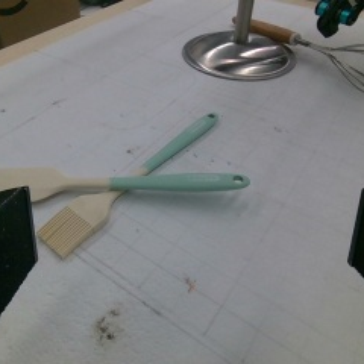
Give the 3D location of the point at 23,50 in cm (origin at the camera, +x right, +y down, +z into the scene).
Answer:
(-22.1, -18.3, 44.2)

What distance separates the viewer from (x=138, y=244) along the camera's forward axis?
227 millimetres

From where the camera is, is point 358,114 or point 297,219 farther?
point 358,114

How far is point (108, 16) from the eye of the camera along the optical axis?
0.54 metres

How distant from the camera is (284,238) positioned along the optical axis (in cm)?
23.8

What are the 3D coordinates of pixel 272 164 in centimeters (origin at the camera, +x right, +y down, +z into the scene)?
(7.8, -1.5, 29.3)

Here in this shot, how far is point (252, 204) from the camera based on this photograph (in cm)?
25.9

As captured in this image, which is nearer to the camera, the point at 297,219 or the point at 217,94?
the point at 297,219

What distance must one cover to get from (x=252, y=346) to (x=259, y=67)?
0.33 metres

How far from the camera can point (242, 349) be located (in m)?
0.18

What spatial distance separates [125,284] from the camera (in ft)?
0.68

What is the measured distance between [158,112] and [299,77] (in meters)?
0.19

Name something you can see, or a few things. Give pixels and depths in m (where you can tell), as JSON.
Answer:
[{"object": "brush", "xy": [66, 231], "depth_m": 0.226}, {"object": "cream spatula", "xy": [16, 182]}]

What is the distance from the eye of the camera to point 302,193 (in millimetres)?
270

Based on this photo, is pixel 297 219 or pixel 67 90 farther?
pixel 67 90

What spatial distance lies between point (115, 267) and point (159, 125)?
16.2 cm

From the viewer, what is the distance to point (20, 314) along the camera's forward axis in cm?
18.8

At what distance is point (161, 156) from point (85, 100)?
13.0 centimetres
